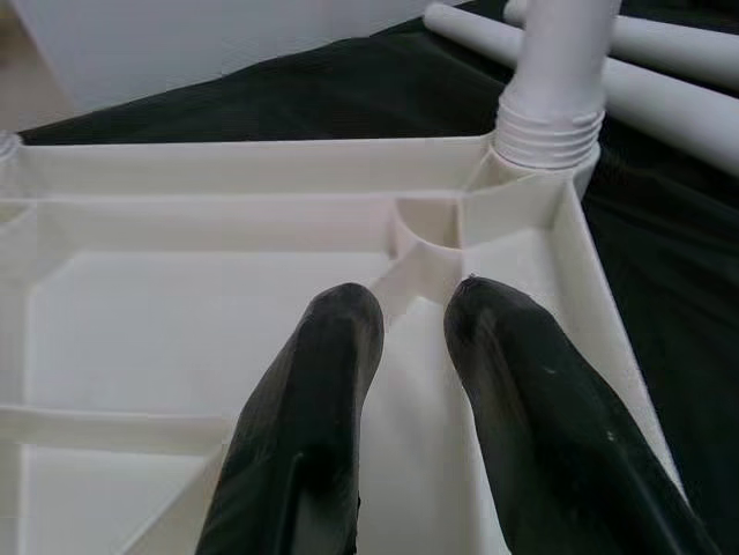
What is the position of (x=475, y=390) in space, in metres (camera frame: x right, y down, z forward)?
(0.018, 0.020, 0.082)

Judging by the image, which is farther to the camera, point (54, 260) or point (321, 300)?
point (54, 260)

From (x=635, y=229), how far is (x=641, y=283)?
0.136 ft

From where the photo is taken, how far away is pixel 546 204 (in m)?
0.199

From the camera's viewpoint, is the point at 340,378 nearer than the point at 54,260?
Yes

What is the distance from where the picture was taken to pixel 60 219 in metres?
0.227

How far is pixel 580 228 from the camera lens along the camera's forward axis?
0.637 feet

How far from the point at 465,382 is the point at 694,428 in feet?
0.413

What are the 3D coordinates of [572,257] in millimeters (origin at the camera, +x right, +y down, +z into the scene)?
(83, -8, 192)

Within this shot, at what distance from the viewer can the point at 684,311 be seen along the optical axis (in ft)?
0.663

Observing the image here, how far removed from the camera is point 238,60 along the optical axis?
15.21 inches

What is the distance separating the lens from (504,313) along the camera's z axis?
0.075m

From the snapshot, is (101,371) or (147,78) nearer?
(101,371)

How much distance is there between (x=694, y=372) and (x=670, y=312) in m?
0.031

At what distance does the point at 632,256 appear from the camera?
0.224m

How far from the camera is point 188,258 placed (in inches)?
8.93

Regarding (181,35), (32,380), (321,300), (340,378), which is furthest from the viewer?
(181,35)

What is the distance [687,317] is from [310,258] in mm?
167

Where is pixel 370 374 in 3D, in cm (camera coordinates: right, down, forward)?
(0.0, 1.6, 7.9)

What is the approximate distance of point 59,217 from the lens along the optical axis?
22.7 cm

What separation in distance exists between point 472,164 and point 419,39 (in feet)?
1.019

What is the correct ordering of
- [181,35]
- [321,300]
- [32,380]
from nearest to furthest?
[321,300] < [32,380] < [181,35]

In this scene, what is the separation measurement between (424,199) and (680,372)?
0.405 feet
